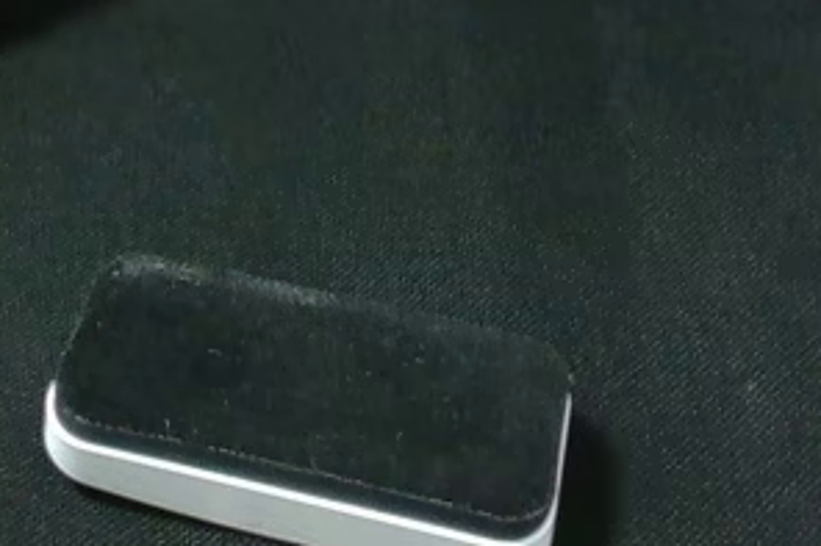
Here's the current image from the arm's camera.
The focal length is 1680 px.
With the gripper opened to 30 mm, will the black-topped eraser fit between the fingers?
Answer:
No
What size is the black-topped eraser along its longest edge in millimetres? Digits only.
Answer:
124
